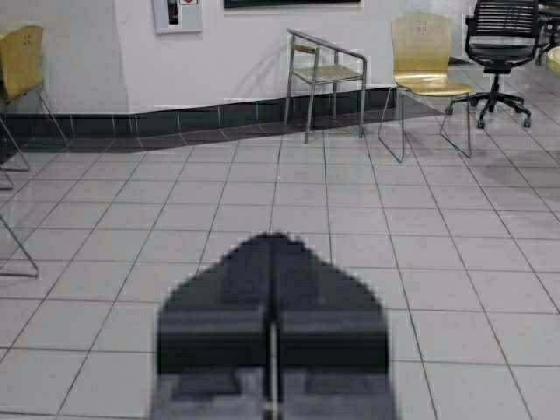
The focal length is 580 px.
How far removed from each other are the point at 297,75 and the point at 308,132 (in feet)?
1.14

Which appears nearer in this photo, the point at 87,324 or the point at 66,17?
the point at 87,324

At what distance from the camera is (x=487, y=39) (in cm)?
395.5

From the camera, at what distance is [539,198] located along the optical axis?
9.298ft

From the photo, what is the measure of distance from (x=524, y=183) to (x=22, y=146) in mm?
2790

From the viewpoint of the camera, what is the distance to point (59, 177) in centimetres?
304.7

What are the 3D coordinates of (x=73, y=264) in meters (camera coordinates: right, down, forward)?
(-0.823, 0.150, 2.330)

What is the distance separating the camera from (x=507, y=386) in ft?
5.73

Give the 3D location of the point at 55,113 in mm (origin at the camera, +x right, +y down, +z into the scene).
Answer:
(-1291, -658, 3355)

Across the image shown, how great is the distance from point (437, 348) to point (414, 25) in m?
2.05

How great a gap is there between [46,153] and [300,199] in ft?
5.03

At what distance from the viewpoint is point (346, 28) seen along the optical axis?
11.606 feet

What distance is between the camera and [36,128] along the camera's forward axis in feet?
11.18

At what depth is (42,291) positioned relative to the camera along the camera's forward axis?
217.5cm

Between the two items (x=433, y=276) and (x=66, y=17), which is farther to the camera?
(x=66, y=17)

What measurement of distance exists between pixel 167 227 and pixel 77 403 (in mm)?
1025

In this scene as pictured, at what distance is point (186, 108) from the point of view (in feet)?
11.51

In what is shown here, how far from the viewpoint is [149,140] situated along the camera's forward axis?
11.416ft

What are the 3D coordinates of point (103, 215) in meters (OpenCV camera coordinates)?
(-0.810, -0.054, 2.681)

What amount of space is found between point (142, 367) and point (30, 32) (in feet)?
6.71

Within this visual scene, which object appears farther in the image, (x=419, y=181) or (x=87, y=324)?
(x=419, y=181)
